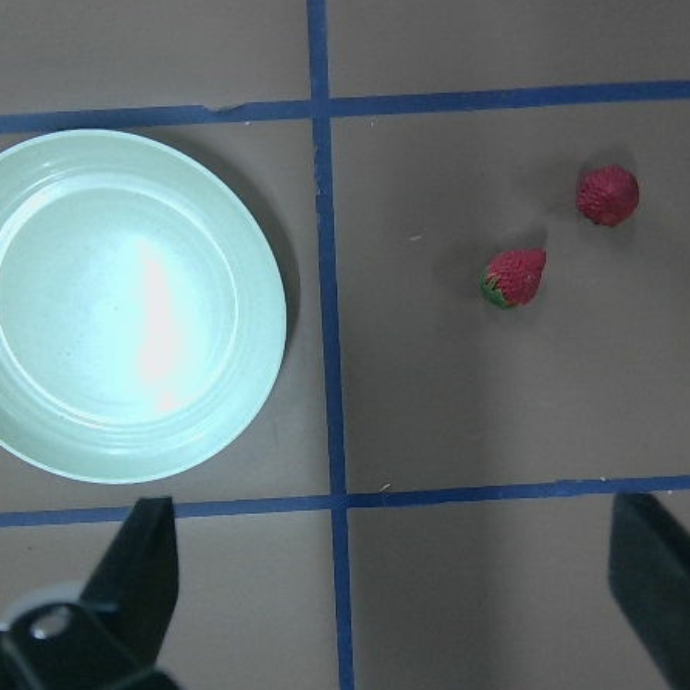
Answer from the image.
Please work out how wide the strawberry @ x=511, y=279 is.
~30 mm.
